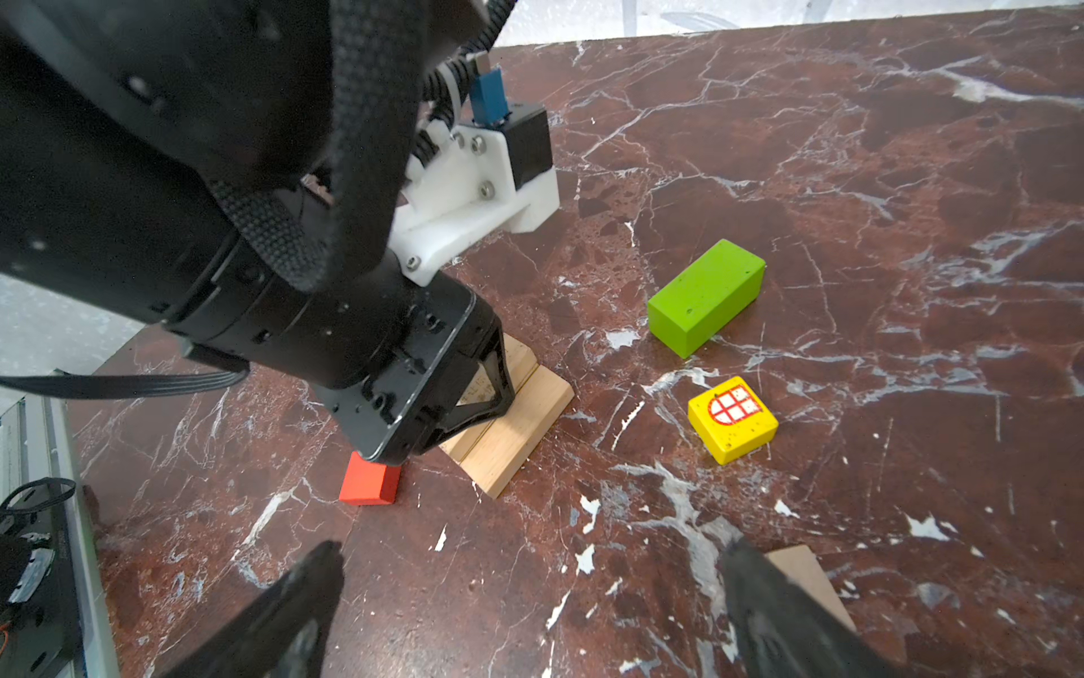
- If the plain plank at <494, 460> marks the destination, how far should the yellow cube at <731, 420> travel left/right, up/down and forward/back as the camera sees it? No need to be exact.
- left: 118 millimeters, then down: 28 millimeters, then forward: 34 millimeters
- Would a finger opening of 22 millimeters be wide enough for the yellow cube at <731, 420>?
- no
